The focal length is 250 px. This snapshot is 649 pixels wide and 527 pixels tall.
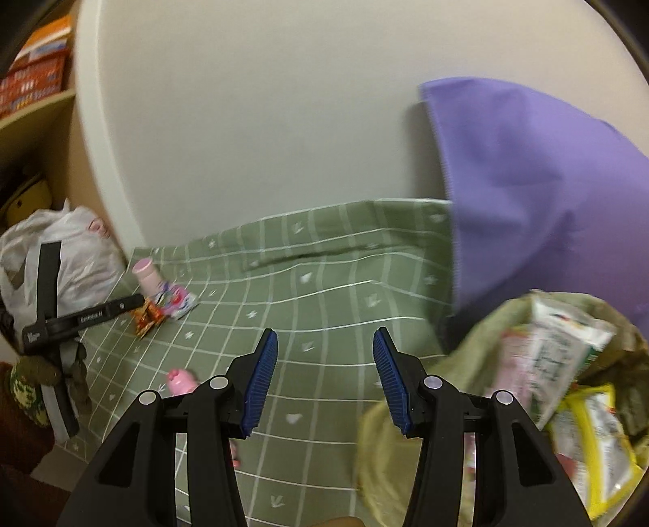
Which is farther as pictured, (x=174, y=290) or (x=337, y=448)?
(x=174, y=290)

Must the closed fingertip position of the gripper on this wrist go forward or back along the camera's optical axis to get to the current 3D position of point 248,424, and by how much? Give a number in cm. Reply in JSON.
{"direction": "back", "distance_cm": 6.4}

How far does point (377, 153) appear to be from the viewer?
0.302 meters

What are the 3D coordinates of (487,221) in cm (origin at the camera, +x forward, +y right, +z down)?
(21.5, 17.0, -5.6)

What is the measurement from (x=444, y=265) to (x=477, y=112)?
0.657ft

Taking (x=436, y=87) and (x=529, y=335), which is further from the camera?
(x=436, y=87)

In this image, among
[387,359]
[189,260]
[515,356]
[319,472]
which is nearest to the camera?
[387,359]

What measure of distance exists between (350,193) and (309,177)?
0.209 ft

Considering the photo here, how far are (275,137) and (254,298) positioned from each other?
0.253 meters

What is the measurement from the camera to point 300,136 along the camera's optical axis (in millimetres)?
305

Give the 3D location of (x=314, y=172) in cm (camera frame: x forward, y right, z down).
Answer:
(33.5, -1.5, -14.7)

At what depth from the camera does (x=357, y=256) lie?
341 millimetres

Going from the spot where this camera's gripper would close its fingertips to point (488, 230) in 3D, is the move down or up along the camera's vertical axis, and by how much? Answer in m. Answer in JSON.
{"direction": "up", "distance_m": 0.084}

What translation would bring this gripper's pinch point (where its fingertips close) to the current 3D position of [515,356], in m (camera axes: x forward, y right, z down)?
(0.011, 0.144, 0.026)

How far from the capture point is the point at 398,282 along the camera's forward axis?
311 millimetres

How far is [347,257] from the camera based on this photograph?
0.345 metres

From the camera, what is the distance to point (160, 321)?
361mm

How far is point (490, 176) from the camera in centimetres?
20.5

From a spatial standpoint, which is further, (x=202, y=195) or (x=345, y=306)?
(x=202, y=195)

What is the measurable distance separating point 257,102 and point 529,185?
354mm

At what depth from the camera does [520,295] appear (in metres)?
0.214

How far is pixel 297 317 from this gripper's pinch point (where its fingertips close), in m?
0.220

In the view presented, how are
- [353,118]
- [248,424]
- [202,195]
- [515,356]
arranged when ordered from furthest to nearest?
[202,195], [353,118], [515,356], [248,424]

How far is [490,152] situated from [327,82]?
0.216 m

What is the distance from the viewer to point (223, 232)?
418 mm

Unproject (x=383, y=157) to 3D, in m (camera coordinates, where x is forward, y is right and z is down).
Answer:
(0.305, 0.079, -0.159)

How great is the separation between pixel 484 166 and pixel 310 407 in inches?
12.74
